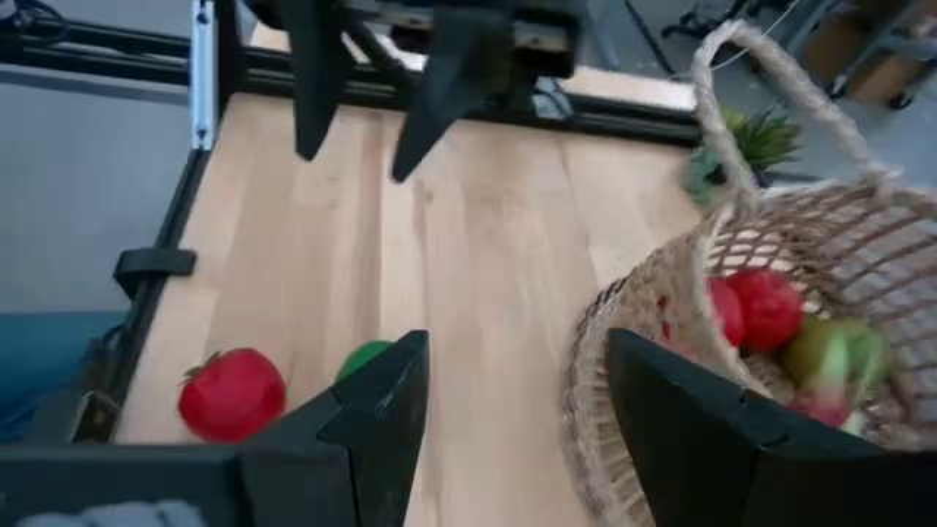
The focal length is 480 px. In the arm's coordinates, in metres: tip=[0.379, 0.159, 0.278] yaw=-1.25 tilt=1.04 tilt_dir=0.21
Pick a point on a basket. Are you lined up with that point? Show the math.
Basket: pixel (844, 233)
Going straight down, the gripper lands: below the picture
Error right in the picture ≈ 0.345 m
Error up in the picture ≈ 0.221 m
Picture right, in the arm's axes = (cos(yaw), sin(yaw)) = (cos(-1.25), sin(-1.25)) = (0.315, -0.949)
Picture up, in the arm's axes = (-sin(yaw), cos(yaw)) = (0.949, 0.315)
Move = error right · picture right + error up · picture up = 0.345 · (0.315, -0.949) + 0.221 · (0.949, 0.315) = (0.318, -0.258) m
Target = tip + move = (0.379, 0.159) + (0.318, -0.258) = (0.697, -0.099) m
Length of the move = √(0.318² + (-0.258)²) = 0.409 m
Lined up (within 0.02 m)? 0.409 ≥ 0.02, so no
